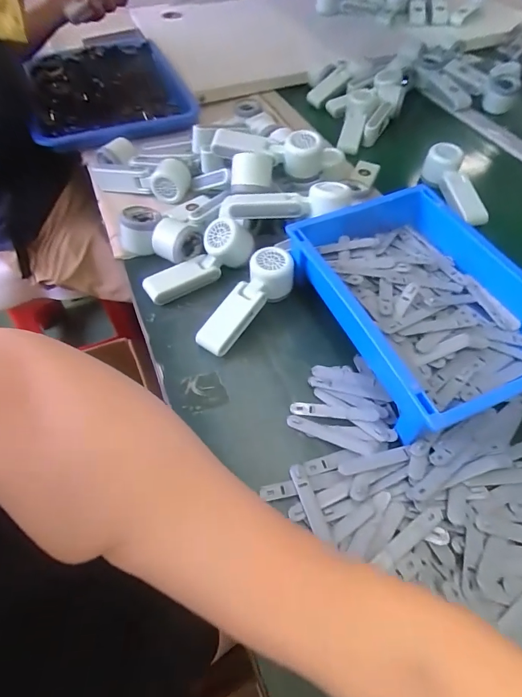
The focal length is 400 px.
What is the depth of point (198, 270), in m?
0.53
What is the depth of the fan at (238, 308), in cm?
52.0
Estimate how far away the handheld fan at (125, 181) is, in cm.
68.0
